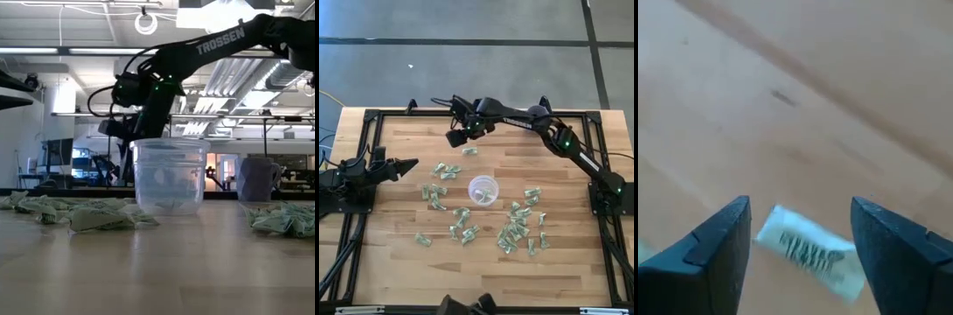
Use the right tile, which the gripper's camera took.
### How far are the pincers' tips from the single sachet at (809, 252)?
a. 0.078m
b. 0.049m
b

